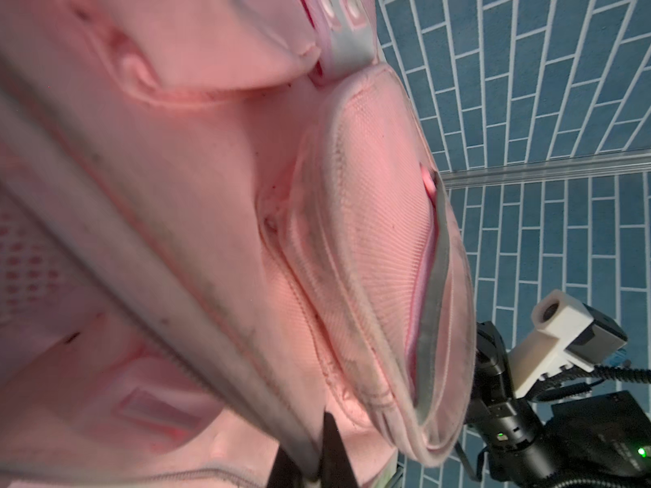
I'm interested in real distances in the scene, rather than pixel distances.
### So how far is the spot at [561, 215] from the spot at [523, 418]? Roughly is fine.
Best guess: 62 cm.

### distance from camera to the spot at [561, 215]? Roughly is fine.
69 cm from the camera.

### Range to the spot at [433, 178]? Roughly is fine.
It's about 23 cm away.

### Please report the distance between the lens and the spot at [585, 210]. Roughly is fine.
Its depth is about 67 cm.

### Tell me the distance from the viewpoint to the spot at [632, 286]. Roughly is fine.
Around 59 cm.

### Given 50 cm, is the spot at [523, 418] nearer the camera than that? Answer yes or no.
Yes.

